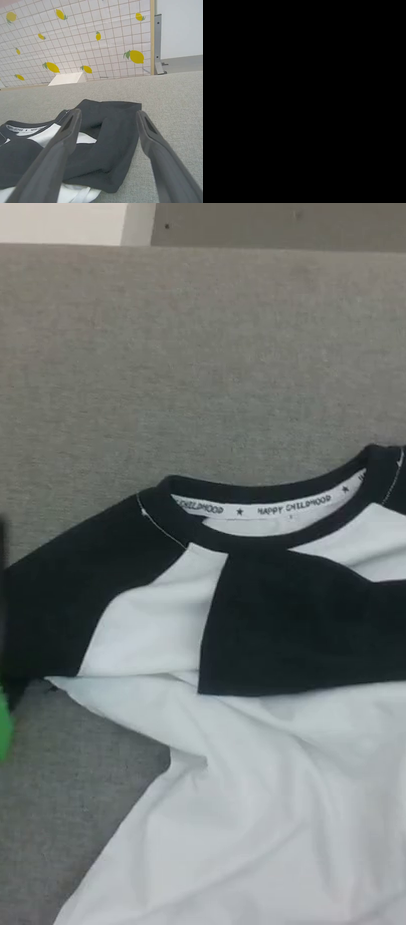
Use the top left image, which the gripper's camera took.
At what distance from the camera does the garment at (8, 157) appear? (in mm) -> about 227 mm
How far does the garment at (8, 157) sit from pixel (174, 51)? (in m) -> about 1.040 m
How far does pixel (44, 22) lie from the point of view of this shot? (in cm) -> about 78.9 cm
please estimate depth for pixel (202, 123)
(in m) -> about 0.230 m
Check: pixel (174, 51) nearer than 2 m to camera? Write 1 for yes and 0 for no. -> 1
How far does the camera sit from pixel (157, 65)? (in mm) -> about 918 mm
